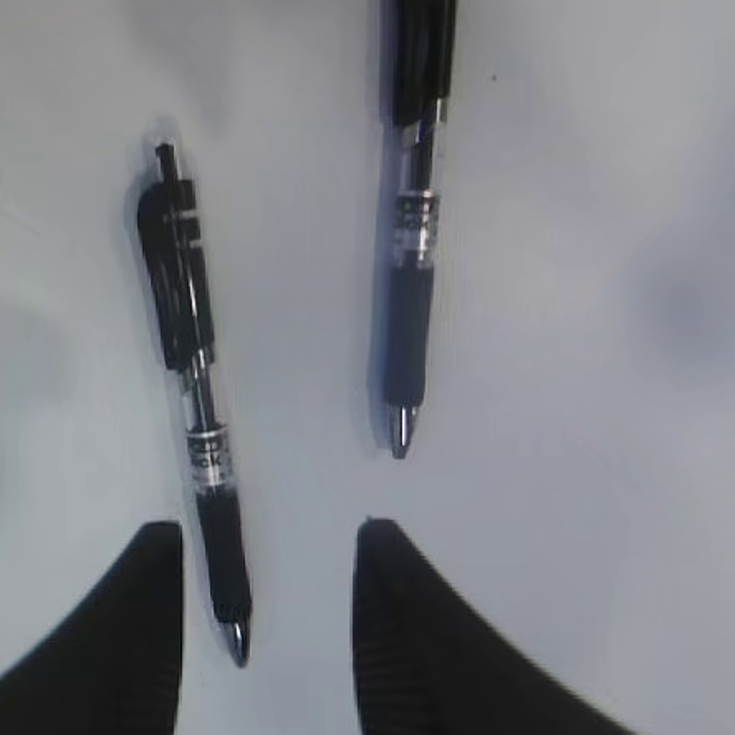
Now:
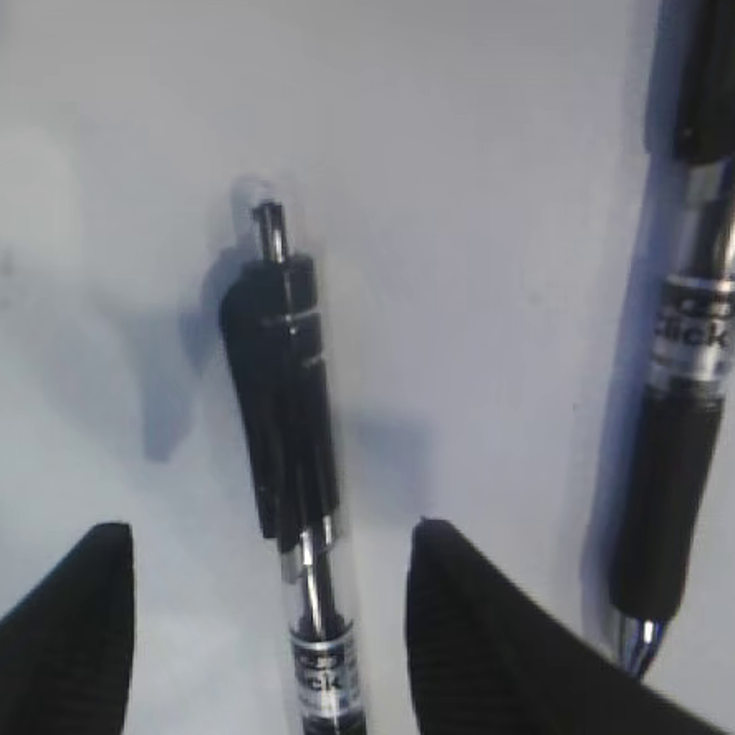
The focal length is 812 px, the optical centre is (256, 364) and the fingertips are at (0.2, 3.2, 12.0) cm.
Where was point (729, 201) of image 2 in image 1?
[423, 145]
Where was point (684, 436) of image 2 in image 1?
[415, 285]
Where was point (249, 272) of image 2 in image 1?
[154, 186]
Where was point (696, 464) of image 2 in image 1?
[422, 302]
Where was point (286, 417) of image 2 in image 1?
[180, 278]
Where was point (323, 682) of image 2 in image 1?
[209, 461]
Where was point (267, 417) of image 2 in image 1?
[168, 279]
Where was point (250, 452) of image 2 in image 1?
[156, 305]
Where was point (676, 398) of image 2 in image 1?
[408, 262]
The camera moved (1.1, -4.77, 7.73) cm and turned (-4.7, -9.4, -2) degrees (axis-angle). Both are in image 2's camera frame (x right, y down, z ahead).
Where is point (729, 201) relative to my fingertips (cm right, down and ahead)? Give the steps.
Same point in image 1: (423, 145)
Lens distortion: small
Corrected for the turn = (423, 145) rotated by (4.7, 9.4, 2) degrees = (584, 67)
Shift in x = 584 - 729 = -145 px
Pixels from centre = 584 - 256 = 328 px
Depth = (focal length · move right - pixels from centre · move ahead) / shift = (812 · 1.1 - 328 · 7.73) / (-145) = (893.2 - 2535.44) / (-145) = -1642.24 / (-145) = 11.3 cm
Right of the camera = (x - centre x) · depth / focal length = (729 - 256) · 11.3 / 812 = 6.6 cm
Down from the camera = (y - centre y) · depth / focal length = (201 - 364) · 11.3 / 812 = -2.3 cm
From the fingertips = (right, down, depth) - fingertips = (6.6, -2.3, 11.3) - (0.2, 3.2, 12.0) = (6.4, -5.5, -0.7) cm
Would the fingertips close on that exact spot? no
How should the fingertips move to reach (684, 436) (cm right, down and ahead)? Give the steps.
Same point in image 1: (415, 285)
Lens distortion: small
Corrected for the turn = (415, 285) rotated by (4.7, 9.4, 2) degrees = (566, 220)
Shift in y = 220 - 436 = -216 px
Pixels from centre = 220 - 364 = -144 px
Depth = (focal length · move down - pixels from centre · move ahead) / shift = (812 · (-4.77) - (-144) · 7.73) / (-216) = (-3873.24 - (-1113.12)) / (-216) = -2760.12 / (-216) = 12.8 cm
Right of the camera = (x - centre x) · depth / focal length = (684 - 256) · 12.8 / 812 = 6.7 cm
Down from the camera = (y - centre y) · depth / focal length = (436 - 364) · 12.8 / 812 = 1.1 cm
From the fingertips = (right, down, depth) - fingertips = (6.7, 1.1, 12.8) - (0.2, 3.2, 12.0) = (6.5, -2.1, 0.8) cm
Would the fingertips close on that exact spot? no
